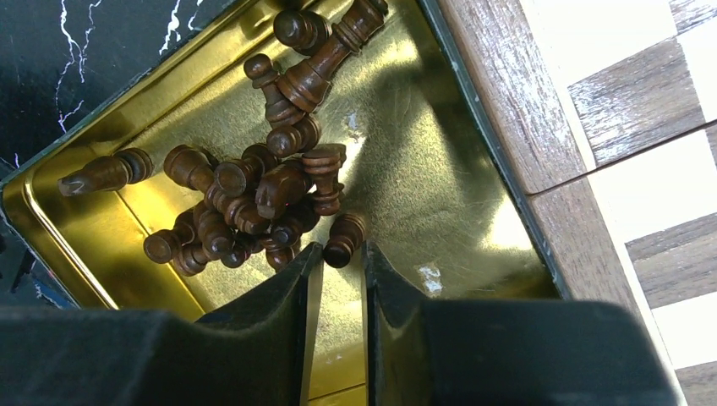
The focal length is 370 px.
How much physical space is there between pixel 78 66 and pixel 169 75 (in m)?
0.055

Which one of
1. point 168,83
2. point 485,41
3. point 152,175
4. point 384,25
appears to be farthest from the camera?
point 152,175

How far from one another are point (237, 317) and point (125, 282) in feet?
0.428

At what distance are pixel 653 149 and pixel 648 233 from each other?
1.16 inches

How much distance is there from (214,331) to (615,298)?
5.72 inches

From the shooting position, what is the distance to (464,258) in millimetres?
163

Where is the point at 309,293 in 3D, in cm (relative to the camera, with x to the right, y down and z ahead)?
(-1.5, 2.5, 10.7)

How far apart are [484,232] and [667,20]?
90 millimetres

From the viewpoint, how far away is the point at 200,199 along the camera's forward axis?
179 mm

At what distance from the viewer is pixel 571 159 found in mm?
121

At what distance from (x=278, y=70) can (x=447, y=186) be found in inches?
3.28

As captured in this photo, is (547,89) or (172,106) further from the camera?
(172,106)

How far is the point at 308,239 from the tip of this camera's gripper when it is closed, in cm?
3.1

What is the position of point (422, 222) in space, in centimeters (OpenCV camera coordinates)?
(2.8, 0.7, 16.1)

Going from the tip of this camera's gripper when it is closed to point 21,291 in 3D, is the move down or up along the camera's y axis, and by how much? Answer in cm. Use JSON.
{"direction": "down", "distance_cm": 3.6}

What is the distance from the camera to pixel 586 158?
120 millimetres

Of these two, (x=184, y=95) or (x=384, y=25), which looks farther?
(x=184, y=95)

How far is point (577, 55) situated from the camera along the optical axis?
111 millimetres

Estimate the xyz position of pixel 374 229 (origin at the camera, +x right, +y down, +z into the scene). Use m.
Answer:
(0.007, 0.010, 0.166)

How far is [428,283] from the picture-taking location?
17.1 cm

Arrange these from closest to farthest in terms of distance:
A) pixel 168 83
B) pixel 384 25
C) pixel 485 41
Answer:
pixel 485 41 → pixel 384 25 → pixel 168 83

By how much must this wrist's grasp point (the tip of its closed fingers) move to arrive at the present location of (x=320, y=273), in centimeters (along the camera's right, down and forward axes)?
(-0.8, 1.0, 0.0)

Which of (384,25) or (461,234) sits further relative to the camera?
(461,234)

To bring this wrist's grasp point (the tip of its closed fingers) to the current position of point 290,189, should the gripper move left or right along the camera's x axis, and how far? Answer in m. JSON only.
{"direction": "left", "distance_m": 0.018}

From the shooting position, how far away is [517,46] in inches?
4.44

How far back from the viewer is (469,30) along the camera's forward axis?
0.114 metres

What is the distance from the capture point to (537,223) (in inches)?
5.14
